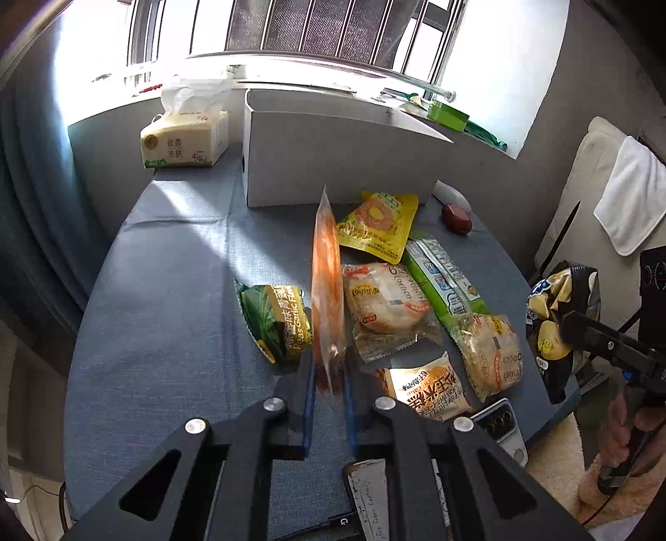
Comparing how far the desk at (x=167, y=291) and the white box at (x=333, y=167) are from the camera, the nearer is the desk.
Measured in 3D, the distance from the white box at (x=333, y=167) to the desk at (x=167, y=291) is 22.7 cm.
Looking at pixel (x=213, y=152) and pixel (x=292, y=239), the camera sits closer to pixel (x=292, y=239).
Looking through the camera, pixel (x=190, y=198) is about 28.2 cm away.
